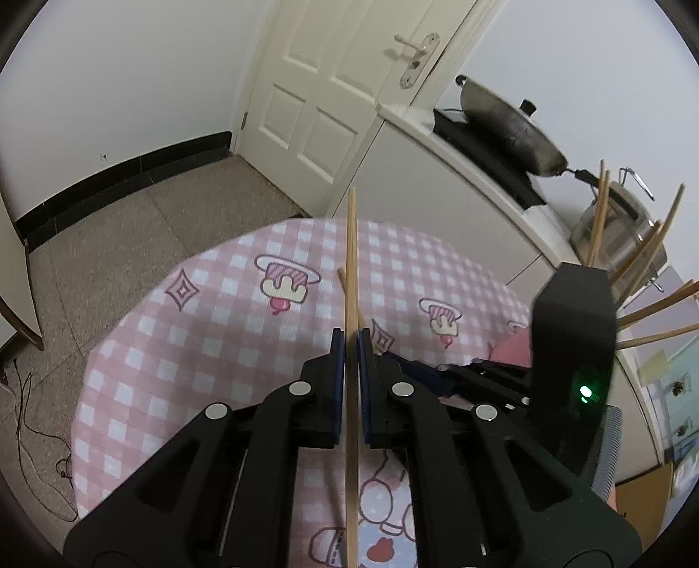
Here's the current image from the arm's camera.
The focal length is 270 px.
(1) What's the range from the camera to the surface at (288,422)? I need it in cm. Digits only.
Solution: 6.4
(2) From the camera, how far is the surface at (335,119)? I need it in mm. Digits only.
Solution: 1010
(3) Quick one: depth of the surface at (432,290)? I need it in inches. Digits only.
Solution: 10.6
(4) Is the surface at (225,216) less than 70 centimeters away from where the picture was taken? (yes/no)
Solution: no
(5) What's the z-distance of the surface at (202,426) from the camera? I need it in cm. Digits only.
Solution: 5.6
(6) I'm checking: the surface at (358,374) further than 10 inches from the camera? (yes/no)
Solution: no
